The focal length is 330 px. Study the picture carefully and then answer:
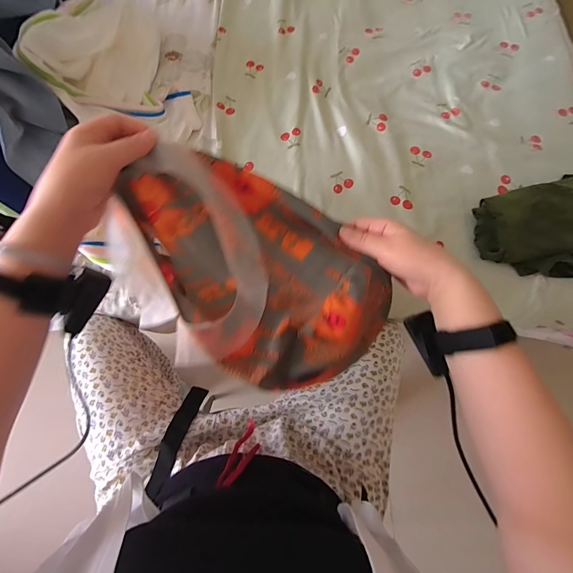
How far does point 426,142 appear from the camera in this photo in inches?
27.87

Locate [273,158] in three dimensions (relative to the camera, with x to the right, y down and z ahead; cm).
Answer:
(-3.1, -26.3, 66.8)

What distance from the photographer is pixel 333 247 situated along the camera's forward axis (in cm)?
38.1

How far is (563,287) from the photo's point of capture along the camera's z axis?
27.30 inches

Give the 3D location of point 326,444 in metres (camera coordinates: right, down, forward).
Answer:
(0.055, 0.237, 0.529)

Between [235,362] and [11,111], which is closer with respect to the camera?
[235,362]

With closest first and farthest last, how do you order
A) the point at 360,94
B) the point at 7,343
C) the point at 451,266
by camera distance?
the point at 7,343
the point at 451,266
the point at 360,94

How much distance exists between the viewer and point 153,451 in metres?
0.497

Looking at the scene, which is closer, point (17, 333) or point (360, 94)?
point (17, 333)

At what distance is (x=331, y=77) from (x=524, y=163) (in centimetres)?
43.8

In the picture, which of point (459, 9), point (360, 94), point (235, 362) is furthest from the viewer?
point (459, 9)

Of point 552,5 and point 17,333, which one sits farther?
point 552,5

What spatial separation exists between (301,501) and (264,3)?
1003 mm

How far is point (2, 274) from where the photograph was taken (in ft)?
0.836

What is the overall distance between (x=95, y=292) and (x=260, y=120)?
53.2cm

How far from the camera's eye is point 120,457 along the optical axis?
488mm

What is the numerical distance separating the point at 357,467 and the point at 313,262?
34.3 centimetres

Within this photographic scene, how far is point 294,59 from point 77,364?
768 millimetres

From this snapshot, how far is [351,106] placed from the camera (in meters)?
0.712

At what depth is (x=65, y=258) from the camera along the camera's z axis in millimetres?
282

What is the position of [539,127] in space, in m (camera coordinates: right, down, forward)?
(0.529, -0.339, 0.741)

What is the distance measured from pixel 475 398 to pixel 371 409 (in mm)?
257

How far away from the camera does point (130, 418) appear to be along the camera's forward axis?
512 mm
